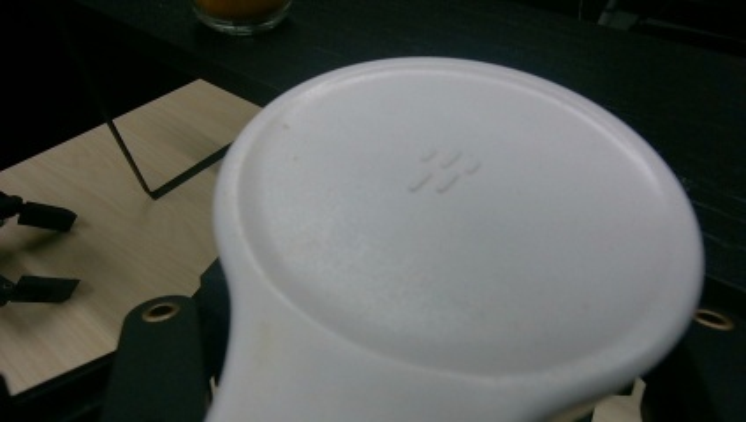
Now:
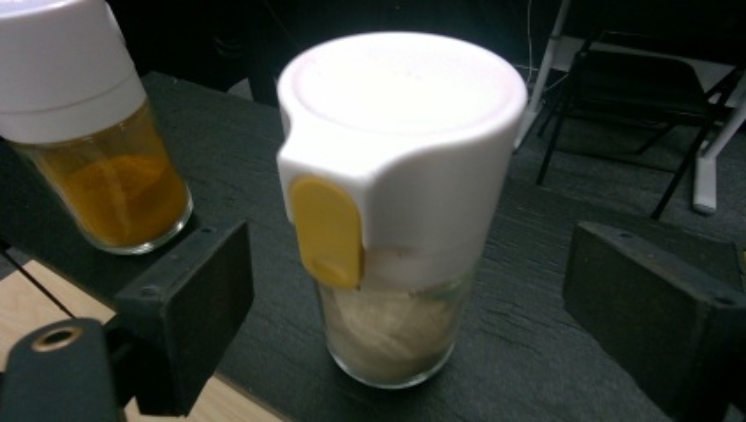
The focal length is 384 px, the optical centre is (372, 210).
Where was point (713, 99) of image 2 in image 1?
out of view
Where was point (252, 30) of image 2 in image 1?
out of view
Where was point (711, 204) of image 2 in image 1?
out of view
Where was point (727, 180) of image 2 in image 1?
out of view
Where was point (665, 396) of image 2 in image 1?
on the gripper
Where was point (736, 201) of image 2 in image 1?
out of view
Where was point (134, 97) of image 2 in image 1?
out of view
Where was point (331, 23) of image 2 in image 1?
out of view
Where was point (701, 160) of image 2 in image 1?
out of view
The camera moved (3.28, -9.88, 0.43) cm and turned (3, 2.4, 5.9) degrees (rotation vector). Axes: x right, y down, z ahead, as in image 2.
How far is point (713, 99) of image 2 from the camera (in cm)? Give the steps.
Match in image 1: out of view, so can't triangulate
Depth by eye ≈ 164.9 cm
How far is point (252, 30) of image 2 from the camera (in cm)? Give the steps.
Match in image 1: out of view, so can't triangulate
Depth by eye ≈ 145.8 cm
